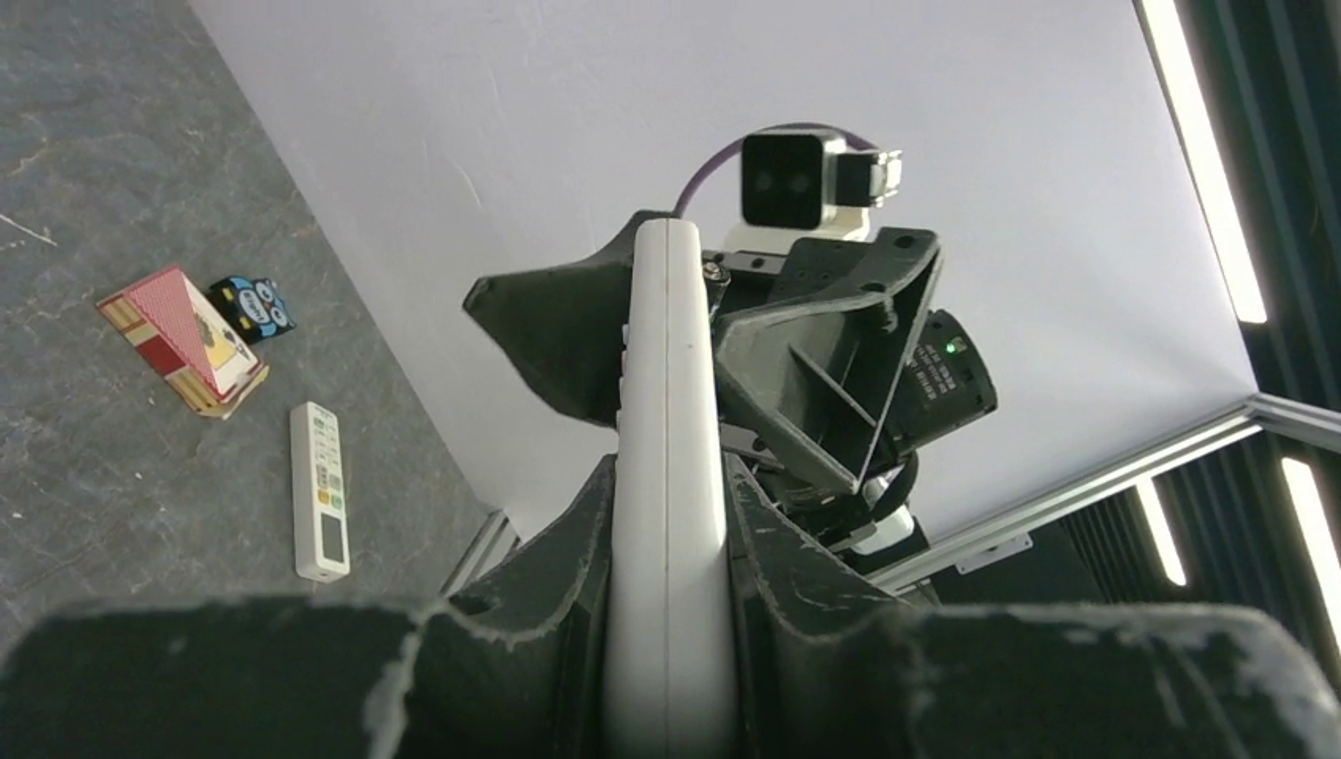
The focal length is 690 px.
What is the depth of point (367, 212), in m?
0.79
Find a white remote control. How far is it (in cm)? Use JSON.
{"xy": [313, 427], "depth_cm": 55.4}
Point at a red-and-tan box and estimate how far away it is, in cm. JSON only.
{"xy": [160, 312], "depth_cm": 45.0}
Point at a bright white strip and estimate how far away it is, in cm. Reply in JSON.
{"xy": [1152, 506], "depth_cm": 334.6}
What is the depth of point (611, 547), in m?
0.10
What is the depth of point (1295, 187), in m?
1.98
